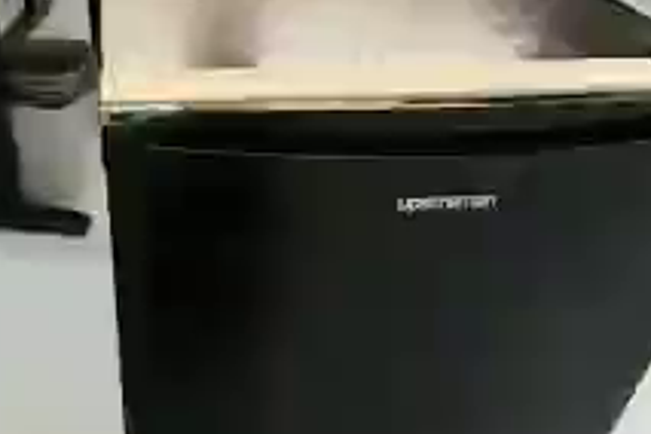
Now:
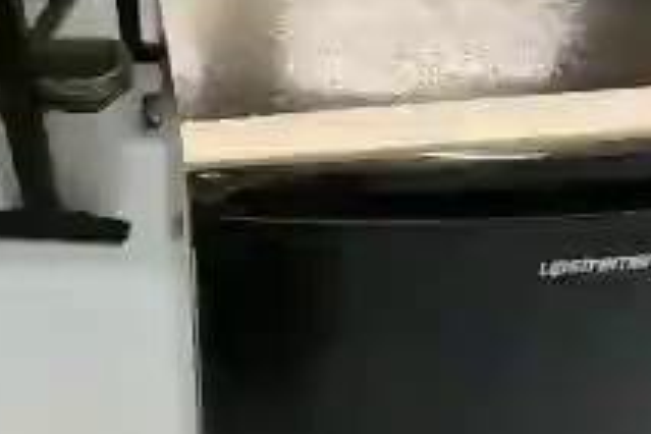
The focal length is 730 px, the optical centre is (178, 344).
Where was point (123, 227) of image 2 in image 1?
[84, 220]
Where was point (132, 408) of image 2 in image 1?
[84, 385]
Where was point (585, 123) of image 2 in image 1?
[438, 85]
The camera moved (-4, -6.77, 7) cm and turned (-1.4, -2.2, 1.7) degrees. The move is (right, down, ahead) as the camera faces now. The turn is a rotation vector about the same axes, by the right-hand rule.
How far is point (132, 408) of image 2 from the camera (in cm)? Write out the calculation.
Match in image 1: (84, 385)
Lens distortion: small
With the camera's turn undone = (84, 385) rotated by (1.4, 2.2, -1.7) degrees = (113, 369)
Disparity in y = 369 − 408 = -39 px
Pixels from centre = 369 − 344 = 25 px
Depth = (focal length × move down − pixels from centre × move ahead) ÷ disparity = (730 × (-6.77) − 25 × 7) ÷ (-39) = (-4942.1 − 175) ÷ (-39) = -5117.1 ÷ (-39) = 131.2 cm
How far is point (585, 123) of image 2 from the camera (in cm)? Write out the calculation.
Match in image 1: (438, 85)
Lens distortion: small
With the camera's turn undone = (438, 85) rotated by (1.4, 2.2, -1.7) degrees = (464, 53)
Disparity in x = 464 − 585 = -121 px
Pixels from centre = 464 − 178 = 286 px
Depth = (focal length × move right − pixels from centre × move ahead) ÷ disparity = (730 × (-4) − 286 × 7) ÷ (-121) = (-2920 − 2002) ÷ (-121) = -4922 ÷ (-121) = 40.7 cm
